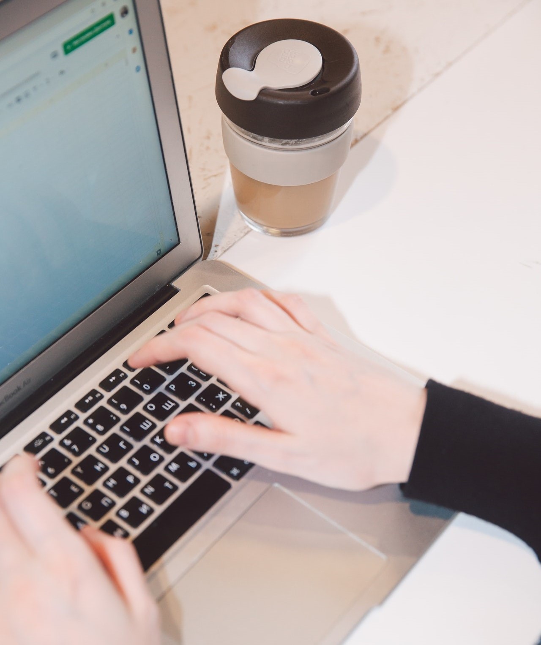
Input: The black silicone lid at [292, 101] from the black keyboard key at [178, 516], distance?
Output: 25.5 cm.
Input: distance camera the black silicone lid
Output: 56.2 cm.
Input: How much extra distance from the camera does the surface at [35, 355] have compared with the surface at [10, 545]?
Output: 7.9 cm.
